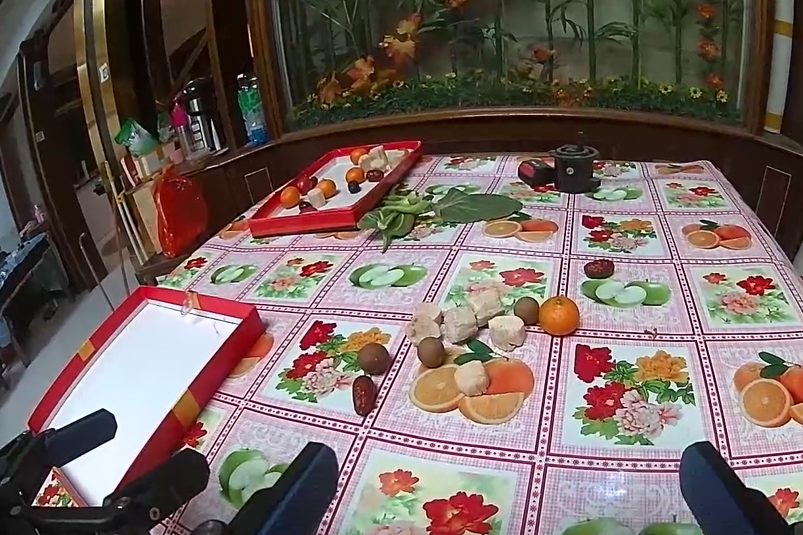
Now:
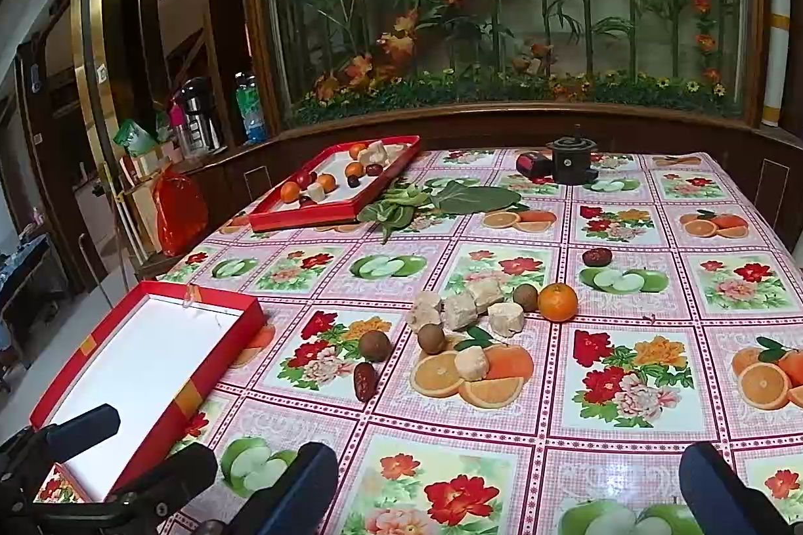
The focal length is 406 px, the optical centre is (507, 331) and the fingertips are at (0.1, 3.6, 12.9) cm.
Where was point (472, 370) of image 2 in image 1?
[472, 385]
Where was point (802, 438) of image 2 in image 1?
out of view
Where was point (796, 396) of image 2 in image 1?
[797, 413]
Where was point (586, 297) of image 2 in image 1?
[588, 310]
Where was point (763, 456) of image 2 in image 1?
[764, 474]
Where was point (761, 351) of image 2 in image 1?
[763, 367]
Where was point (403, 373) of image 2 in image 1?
[402, 387]
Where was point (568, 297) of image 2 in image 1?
[569, 310]
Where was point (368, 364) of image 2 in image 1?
[366, 377]
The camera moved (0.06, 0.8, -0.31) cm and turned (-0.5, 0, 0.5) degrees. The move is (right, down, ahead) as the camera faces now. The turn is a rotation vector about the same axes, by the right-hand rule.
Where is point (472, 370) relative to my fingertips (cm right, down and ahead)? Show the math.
Same point in image 1: (472, 385)
Lens distortion: small
With the camera's turn undone = (472, 385) rotated by (0.5, 0, -0.5) degrees = (472, 382)
Shift in y = 382 − 370 = 12 px
Pixels from centre = 382 − 331 = 51 px
Depth = (focal length × move down − pixels from centre × move ahead) / shift = (406 × 0.8 − 51 × (-0.31)) / 12 = (324.8 − (-15.81)) / 12 = 340.61 / 12 = 28.4 cm
Right of the camera = (x − centre x) × depth / focal length = (472 − 507) × 28.4 / 406 = -2.4 cm
Down from the camera = (y − centre y) × depth / focal length = (370 − 331) × 28.4 / 406 = 2.7 cm
Offset = (right, down, depth) − fingertips = (-2.4, 2.7, 28.4) − (0.1, 3.6, 12.9) = (-2.5, -0.9, 15.5) cm
Between the fingers? no
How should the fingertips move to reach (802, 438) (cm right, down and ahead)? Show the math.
Same point in image 1: out of view, so can't triangulate
Estimated depth ≈ 21.5 cm
Right of the camera ≈ 20.2 cm
Down from the camera ≈ 7.4 cm
Offset = (right, down, depth) − fingertips = (20.2, 7.4, 21.5) − (0.1, 3.6, 12.9) = (20.1, 3.8, 8.6) cm
Between the fingers? no
